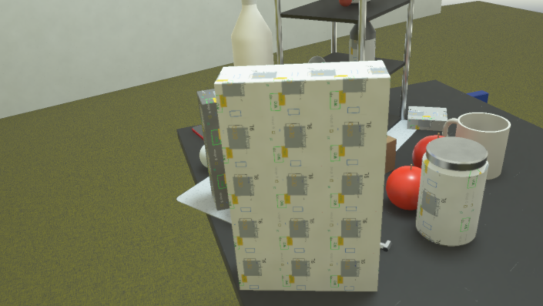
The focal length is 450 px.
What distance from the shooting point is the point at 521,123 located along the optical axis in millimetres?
1032

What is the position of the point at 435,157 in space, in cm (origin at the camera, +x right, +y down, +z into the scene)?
(22.8, 0.6, 63.2)

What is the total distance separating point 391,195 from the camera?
752 mm

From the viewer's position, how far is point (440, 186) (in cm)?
63.8

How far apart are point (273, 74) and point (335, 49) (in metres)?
0.66

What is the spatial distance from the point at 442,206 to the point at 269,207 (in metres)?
0.26

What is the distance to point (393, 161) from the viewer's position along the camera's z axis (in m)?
0.87

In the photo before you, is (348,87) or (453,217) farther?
(453,217)

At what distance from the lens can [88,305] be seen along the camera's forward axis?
1688 mm

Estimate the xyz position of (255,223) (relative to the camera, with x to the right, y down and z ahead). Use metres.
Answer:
(-0.020, 0.089, 0.571)

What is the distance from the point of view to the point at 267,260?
598 mm

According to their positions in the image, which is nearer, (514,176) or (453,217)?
(453,217)

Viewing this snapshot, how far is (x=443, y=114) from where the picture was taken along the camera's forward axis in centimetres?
103.6

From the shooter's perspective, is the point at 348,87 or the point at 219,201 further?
the point at 219,201

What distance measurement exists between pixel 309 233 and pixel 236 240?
0.310ft

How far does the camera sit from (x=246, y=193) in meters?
0.55

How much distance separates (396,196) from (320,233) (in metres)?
0.23
